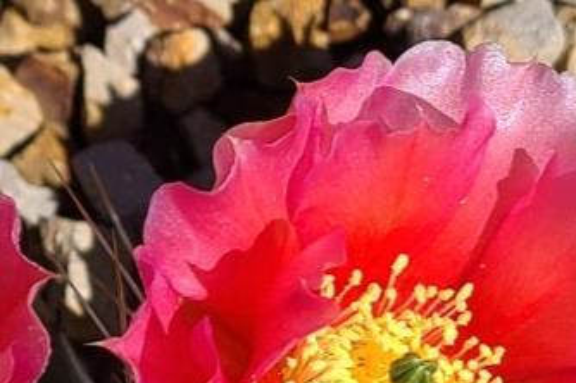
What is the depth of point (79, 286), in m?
0.441
